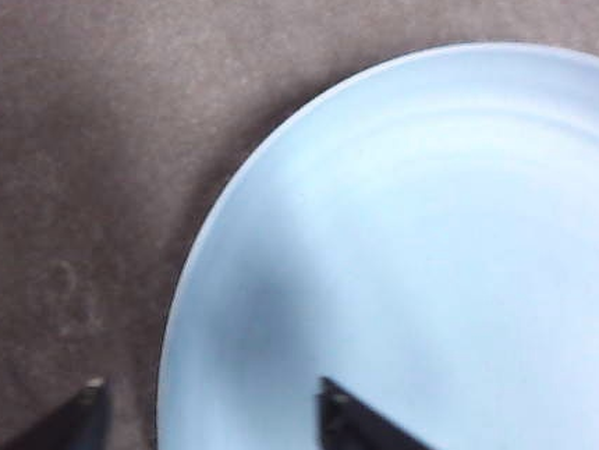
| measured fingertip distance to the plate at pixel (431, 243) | 107 mm |
